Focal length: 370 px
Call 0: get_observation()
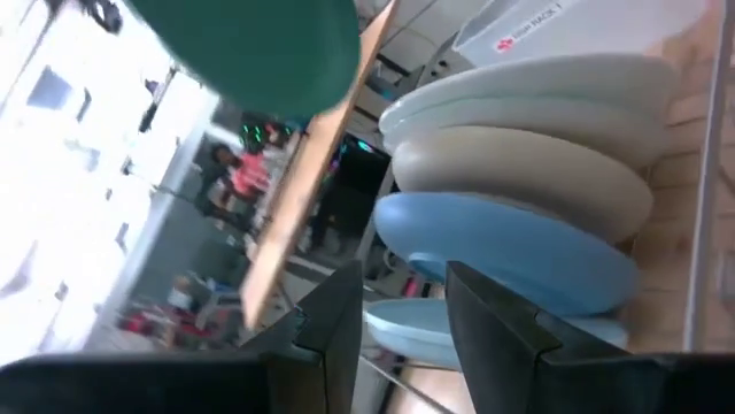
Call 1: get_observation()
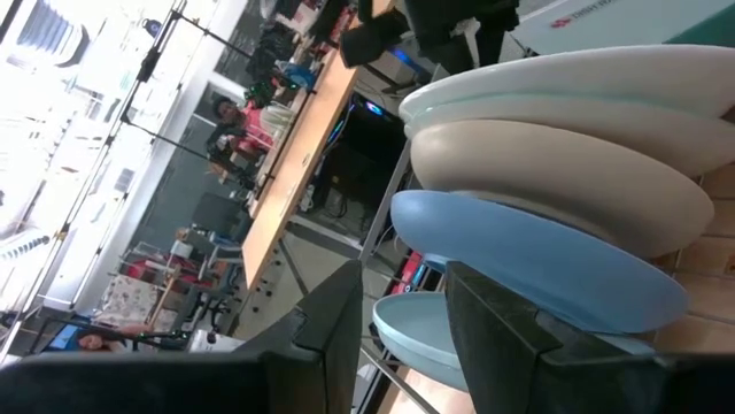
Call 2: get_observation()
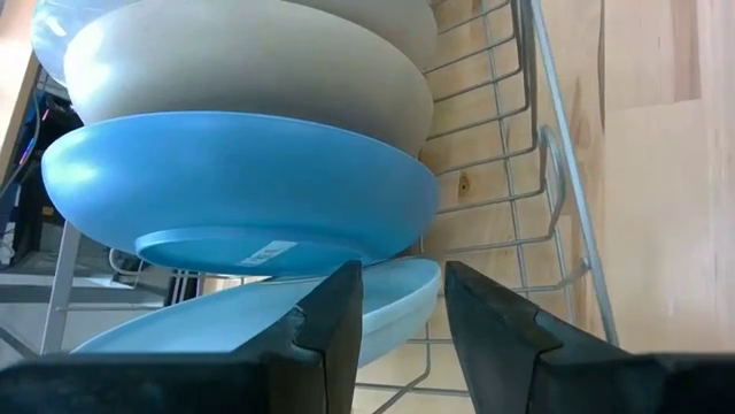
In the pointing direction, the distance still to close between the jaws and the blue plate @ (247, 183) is 3 cm.
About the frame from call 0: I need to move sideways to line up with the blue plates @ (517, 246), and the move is 7 cm to the right.
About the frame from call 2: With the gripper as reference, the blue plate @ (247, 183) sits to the left.
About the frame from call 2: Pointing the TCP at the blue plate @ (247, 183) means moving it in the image up.
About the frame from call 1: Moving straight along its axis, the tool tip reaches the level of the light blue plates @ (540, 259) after 7 cm.
